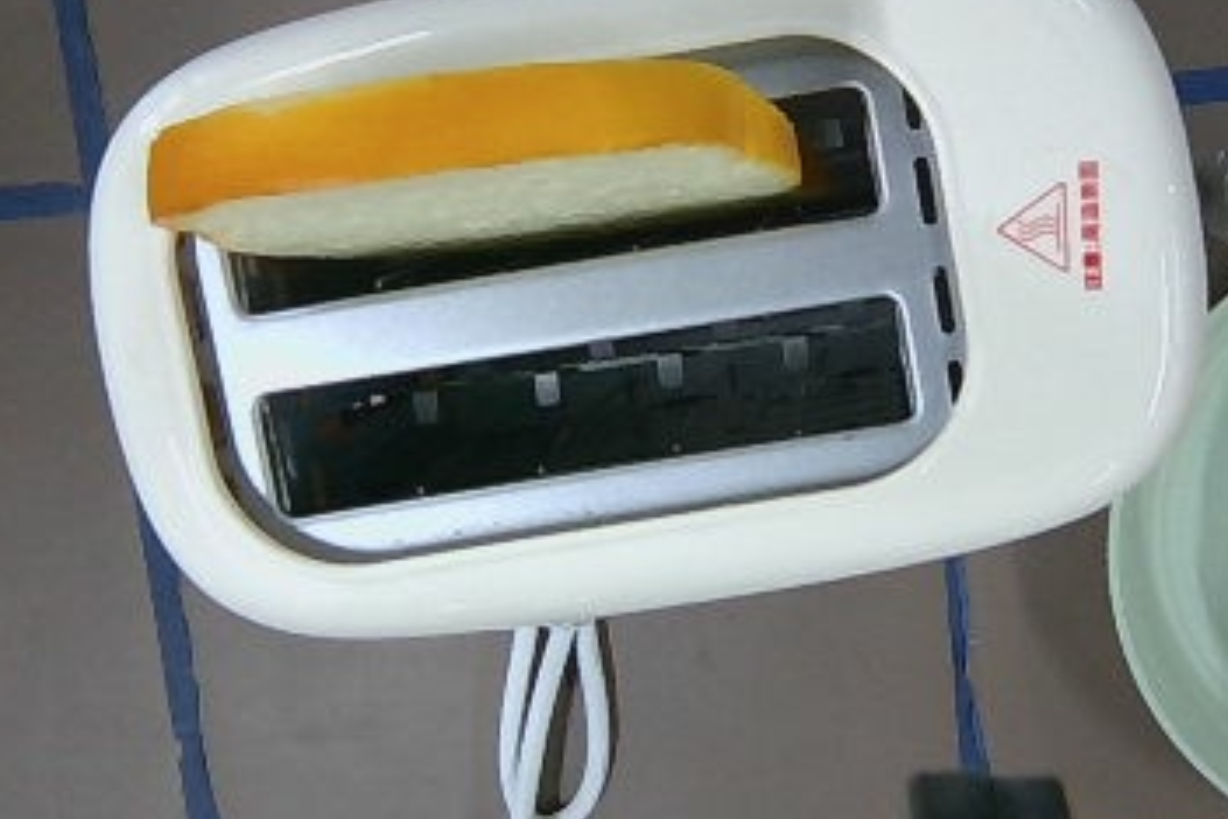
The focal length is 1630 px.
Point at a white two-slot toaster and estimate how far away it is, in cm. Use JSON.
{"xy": [914, 358], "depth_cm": 32.0}
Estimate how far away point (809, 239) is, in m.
0.32
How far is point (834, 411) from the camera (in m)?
0.33
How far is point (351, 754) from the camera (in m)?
0.51
